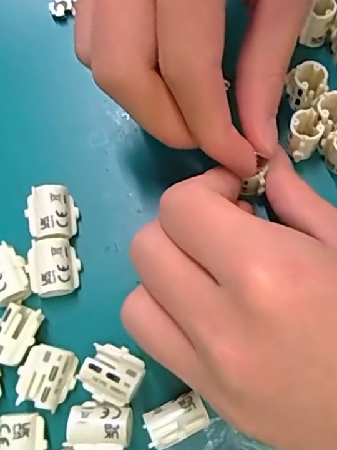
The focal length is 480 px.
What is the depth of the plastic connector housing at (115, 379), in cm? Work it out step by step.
Opposite edges: (84, 359), (138, 388)
Real size: about 2.3 cm
Size in pixels = sqrt((138 - 84)^2 + (388 - 359)^2) = 61 px
Depth = focal length * real size / size in pixels = 480 * 2.3 / 61 = 18.1 cm
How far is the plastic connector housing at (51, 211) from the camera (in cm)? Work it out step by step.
Opposite edges: (24, 212), (79, 212)
Real size: about 2.3 cm
Size in pixels = 79 - 24 = 55 px
Depth = focal length * real size / size in pixels = 480 * 2.3 / 55 = 20.1 cm
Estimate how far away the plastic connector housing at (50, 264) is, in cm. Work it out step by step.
Opposite edges: (53, 237), (53, 297)
Real size: about 2.4 cm
Size in pixels = 297 - 237 = 60 px
Depth = focal length * real size / size in pixels = 480 * 2.4 / 60 = 19.2 cm
